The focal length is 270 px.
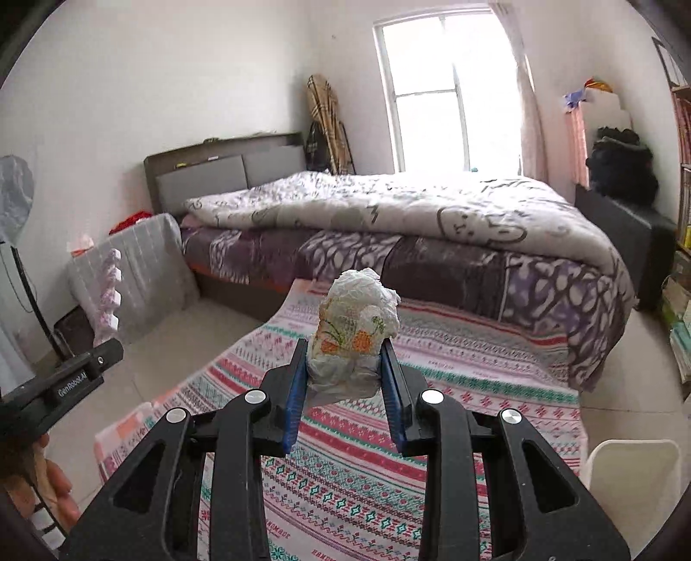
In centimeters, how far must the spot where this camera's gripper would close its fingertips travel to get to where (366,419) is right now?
24.2

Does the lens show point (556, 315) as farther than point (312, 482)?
Yes

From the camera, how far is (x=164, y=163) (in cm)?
133.9

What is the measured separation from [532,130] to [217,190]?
2.517 m

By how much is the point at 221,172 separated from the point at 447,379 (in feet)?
6.359

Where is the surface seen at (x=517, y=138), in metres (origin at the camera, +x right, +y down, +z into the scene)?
(1.541, -1.296, 1.770)

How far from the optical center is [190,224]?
136.7cm

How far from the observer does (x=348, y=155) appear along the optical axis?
104.90 inches

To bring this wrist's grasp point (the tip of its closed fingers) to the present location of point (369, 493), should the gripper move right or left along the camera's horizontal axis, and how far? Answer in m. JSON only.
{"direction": "right", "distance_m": 0.024}

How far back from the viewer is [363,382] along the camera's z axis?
110mm

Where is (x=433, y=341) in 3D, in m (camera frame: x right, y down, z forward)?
(0.147, 0.100, 0.425)

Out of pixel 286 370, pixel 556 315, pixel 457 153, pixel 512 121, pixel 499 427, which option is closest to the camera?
pixel 499 427

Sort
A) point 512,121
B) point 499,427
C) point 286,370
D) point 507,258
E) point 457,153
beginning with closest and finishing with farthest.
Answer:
point 499,427 < point 286,370 < point 507,258 < point 512,121 < point 457,153

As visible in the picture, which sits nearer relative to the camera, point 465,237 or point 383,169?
point 465,237

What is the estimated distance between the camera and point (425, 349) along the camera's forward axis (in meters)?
0.411

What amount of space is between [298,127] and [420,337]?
8.366ft

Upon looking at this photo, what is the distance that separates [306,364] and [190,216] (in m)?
1.637

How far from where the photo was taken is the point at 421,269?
547 mm

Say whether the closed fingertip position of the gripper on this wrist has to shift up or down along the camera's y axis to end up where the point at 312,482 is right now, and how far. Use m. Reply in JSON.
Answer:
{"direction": "down", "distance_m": 0.196}

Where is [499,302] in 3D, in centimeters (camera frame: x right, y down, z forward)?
(29.7, 3.9, 45.8)

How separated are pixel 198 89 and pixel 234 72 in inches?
16.54

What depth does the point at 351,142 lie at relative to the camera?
2.633 m

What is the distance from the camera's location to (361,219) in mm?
719

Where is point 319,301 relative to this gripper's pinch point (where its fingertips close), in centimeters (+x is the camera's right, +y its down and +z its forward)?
(-6.1, 0.8, 48.2)

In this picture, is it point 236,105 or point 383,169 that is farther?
point 383,169

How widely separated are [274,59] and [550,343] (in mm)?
3007

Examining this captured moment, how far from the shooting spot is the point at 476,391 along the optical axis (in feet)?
1.040
